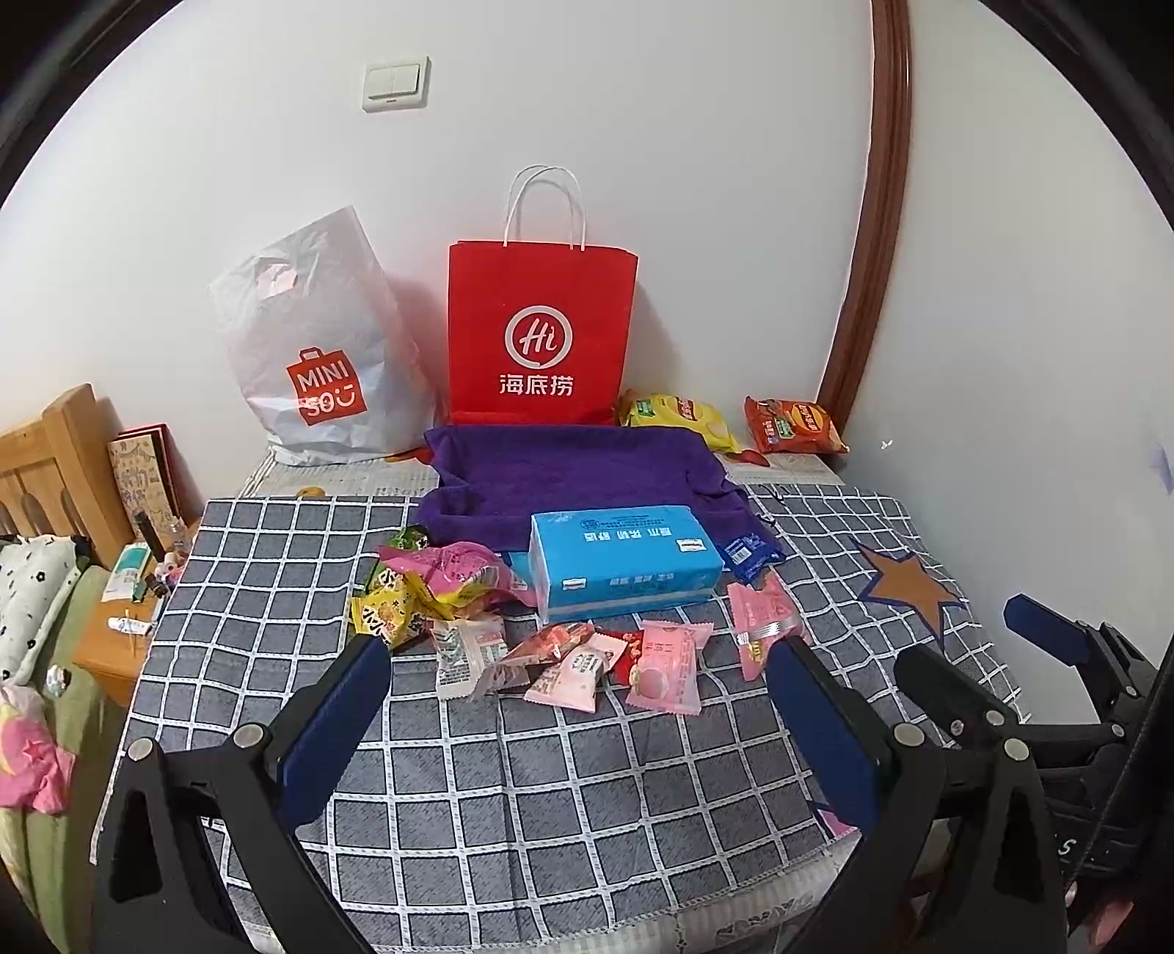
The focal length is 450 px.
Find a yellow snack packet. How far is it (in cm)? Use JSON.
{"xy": [658, 409], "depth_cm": 66.1}
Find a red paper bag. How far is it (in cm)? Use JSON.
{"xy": [540, 316], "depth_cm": 51.9}
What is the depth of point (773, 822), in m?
0.237
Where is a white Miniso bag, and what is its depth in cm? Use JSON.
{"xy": [323, 359], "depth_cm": 44.7}
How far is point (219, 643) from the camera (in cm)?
28.4
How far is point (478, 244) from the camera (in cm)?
45.6
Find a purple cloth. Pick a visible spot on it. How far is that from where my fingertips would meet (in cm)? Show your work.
Where the fingertips would meet: at (578, 626), depth ≈ 13.1 cm
Purple cloth: at (499, 475), depth ≈ 54.4 cm
Forward = object depth - fingertip depth = 54.4 - 13.1 = 41.3 cm
Right of the fingertips ≈ -9.7 cm
Down from the fingertips ≈ -7.6 cm
Total distance = sqrt(forward^2 + right^2 + down^2) = sqrt(41.3^2 + (-9.7)^2 + (-7.6)^2) = 43.1 cm
